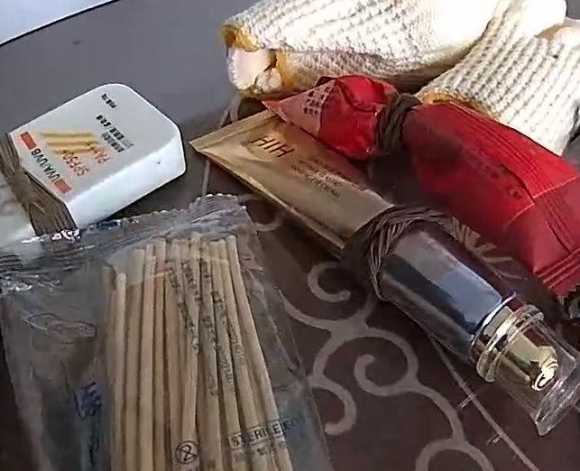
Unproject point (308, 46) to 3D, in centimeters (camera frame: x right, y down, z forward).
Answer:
(0.6, -6.0, 17.0)

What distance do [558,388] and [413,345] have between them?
40mm

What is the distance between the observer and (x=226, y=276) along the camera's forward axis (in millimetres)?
125

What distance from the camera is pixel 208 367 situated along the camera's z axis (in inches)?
4.19

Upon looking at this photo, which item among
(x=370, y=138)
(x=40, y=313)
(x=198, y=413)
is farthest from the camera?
(x=370, y=138)

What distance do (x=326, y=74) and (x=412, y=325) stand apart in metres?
0.091

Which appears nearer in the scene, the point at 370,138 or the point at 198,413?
the point at 198,413

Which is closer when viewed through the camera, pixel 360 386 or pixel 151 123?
pixel 360 386

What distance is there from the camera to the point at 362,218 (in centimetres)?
14.9

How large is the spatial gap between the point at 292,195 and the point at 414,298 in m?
0.051

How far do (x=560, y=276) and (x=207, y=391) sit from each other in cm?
7.9

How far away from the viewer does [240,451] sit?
3.68 inches

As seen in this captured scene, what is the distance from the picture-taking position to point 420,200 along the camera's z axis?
6.23 inches

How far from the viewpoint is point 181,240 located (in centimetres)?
13.5

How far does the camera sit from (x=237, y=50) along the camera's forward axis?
18.0 cm

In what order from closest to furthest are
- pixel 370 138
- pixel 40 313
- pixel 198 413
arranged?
1. pixel 198 413
2. pixel 40 313
3. pixel 370 138

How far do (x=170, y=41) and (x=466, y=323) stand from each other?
0.190 m

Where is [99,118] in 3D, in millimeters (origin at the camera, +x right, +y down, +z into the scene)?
(-61, -40, 172)

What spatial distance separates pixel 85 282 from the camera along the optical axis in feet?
0.417

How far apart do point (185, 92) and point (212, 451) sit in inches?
6.11

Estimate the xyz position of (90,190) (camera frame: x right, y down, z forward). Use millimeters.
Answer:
(-56, -14, 150)

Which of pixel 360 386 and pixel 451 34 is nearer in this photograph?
pixel 360 386

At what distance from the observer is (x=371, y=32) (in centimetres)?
17.0
